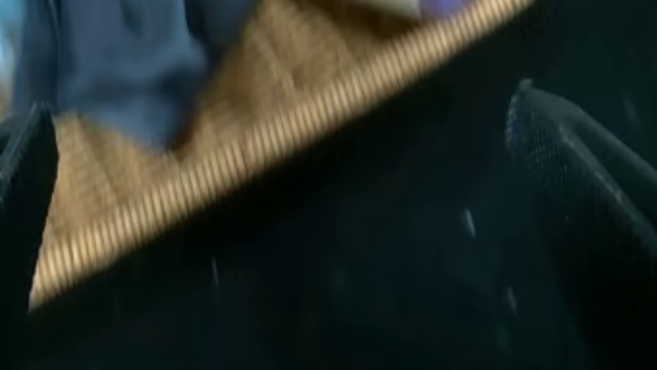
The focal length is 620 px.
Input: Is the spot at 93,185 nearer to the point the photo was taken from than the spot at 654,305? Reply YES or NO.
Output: NO
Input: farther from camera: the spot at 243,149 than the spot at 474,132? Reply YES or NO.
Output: NO
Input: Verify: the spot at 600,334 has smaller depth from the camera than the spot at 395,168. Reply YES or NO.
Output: YES
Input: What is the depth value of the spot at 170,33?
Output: 24.3 centimeters
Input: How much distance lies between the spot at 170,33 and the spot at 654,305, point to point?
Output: 20.2 centimeters
